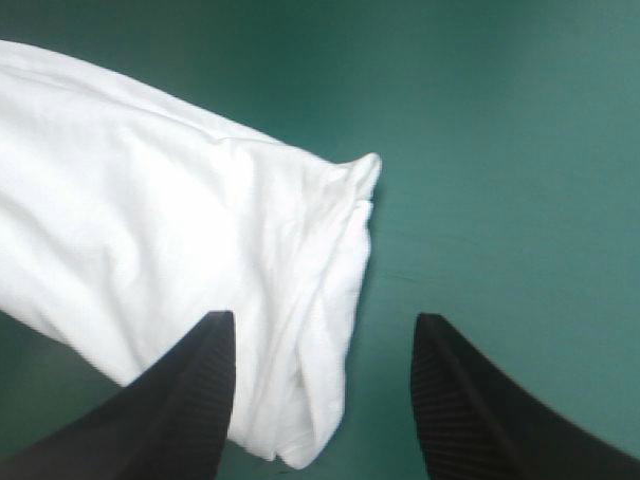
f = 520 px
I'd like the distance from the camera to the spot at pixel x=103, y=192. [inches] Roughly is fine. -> 13 in.
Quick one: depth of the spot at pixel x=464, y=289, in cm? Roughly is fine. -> 29 cm.
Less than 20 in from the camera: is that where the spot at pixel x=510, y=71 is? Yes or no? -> Yes.
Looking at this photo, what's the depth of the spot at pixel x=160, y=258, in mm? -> 316 mm.
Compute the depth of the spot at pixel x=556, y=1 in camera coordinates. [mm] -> 317 mm.
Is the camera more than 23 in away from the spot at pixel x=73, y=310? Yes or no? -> No.
